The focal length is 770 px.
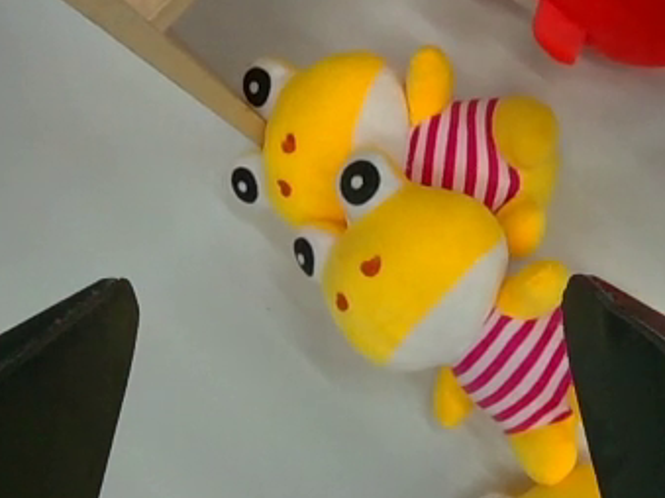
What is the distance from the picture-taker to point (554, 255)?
0.477 meters

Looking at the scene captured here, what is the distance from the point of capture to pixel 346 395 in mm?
499

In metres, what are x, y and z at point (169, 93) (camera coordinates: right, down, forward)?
(-0.120, -0.115, 0.559)

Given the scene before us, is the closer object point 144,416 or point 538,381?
point 538,381

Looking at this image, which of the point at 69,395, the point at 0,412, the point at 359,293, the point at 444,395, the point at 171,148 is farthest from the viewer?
the point at 171,148

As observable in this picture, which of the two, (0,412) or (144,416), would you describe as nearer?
(0,412)

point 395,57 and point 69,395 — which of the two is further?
point 395,57

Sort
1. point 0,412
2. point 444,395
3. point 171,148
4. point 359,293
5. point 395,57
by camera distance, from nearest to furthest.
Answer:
point 0,412
point 359,293
point 444,395
point 395,57
point 171,148

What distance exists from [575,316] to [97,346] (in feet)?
0.281

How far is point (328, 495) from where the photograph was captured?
49.4 cm

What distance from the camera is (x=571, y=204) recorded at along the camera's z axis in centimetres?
47.7

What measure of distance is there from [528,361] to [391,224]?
0.101m

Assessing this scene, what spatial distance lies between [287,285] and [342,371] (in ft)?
0.223

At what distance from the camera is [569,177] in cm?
47.9

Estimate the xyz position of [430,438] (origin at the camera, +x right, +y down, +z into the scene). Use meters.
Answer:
(0.061, 0.117, 0.482)

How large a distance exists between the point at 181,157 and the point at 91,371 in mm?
437

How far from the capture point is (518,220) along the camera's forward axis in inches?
16.63

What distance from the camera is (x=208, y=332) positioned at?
52.8cm

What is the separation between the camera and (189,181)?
54.6 cm

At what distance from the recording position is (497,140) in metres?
0.422

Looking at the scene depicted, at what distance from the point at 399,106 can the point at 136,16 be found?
0.170 meters

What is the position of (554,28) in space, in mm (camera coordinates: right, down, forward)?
(128, -127, 433)

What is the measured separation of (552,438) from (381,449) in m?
0.115
